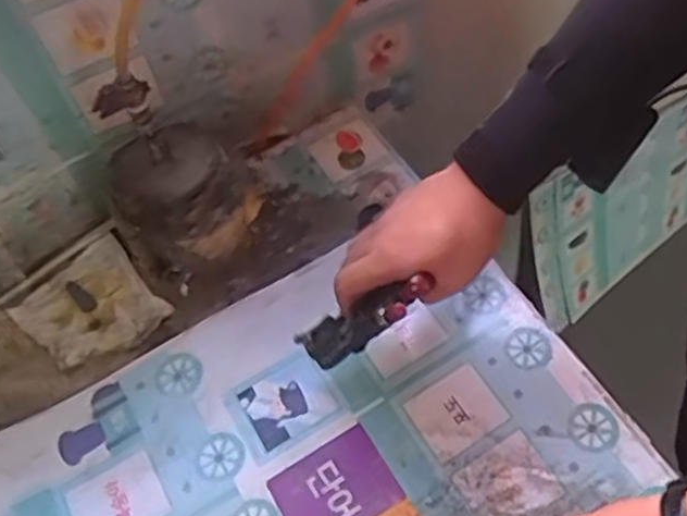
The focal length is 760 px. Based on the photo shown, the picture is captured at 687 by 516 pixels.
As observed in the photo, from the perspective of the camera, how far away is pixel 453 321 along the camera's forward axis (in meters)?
0.653

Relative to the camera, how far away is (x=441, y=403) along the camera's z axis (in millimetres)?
614

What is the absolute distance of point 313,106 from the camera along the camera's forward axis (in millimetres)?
768

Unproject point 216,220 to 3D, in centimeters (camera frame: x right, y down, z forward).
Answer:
(-10.0, -3.1, 63.0)

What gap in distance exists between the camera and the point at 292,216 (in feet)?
2.378

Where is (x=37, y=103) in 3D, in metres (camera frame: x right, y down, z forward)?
(-0.234, -0.119, 0.613)

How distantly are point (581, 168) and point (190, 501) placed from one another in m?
0.382

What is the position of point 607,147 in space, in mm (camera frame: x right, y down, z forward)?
(186, -78, 518)

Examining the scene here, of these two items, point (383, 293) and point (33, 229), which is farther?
point (33, 229)

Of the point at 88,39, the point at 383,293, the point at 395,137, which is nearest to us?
the point at 383,293

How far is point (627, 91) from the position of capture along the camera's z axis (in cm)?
49.1

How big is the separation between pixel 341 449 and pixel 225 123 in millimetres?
322

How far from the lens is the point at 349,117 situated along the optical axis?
0.769 meters

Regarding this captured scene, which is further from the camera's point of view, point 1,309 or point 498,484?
point 1,309

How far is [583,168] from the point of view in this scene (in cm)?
52.1

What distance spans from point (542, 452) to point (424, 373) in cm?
11.4

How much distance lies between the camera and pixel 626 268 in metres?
1.402

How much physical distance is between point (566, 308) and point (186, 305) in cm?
85.8

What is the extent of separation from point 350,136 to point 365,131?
0.64 inches

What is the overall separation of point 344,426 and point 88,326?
240 mm

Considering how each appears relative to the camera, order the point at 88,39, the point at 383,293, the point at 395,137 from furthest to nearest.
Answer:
the point at 395,137 > the point at 88,39 > the point at 383,293

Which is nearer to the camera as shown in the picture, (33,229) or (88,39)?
(88,39)

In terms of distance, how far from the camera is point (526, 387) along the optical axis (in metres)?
0.608
